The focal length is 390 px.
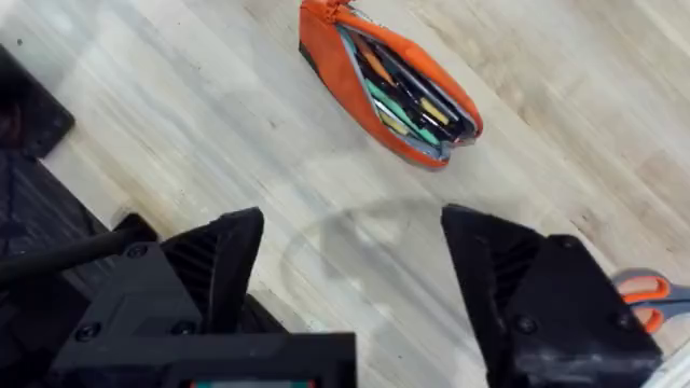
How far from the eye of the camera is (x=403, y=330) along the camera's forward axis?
478 millimetres

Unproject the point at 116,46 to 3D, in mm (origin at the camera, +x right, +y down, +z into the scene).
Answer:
(-286, -174, 483)

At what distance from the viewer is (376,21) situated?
18.34 inches

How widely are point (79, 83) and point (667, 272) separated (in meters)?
0.744

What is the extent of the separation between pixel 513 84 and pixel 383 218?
0.219 m

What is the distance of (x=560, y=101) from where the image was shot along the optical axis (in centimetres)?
45.9

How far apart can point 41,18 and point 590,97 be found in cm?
66.9

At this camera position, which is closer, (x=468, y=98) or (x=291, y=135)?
(x=468, y=98)

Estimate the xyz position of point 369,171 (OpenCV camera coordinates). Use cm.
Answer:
(2.3, -2.0, 47.3)

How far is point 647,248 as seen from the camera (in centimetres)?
46.1

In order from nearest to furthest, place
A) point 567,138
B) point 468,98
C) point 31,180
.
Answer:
point 468,98 < point 567,138 < point 31,180

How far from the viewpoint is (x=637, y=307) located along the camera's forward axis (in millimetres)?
458

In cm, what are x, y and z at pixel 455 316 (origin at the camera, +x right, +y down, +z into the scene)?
(12.7, 15.4, 47.5)

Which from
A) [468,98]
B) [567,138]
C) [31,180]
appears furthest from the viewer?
[31,180]

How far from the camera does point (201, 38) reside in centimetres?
47.7

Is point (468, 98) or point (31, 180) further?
point (31, 180)

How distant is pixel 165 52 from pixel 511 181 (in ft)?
1.460

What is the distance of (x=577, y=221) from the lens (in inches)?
18.24

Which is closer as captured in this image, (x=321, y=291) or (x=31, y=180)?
(x=321, y=291)

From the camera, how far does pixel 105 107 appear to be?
0.486 metres

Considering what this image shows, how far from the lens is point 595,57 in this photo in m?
0.455

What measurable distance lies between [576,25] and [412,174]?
25.5 centimetres

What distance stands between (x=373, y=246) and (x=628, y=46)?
37.4cm
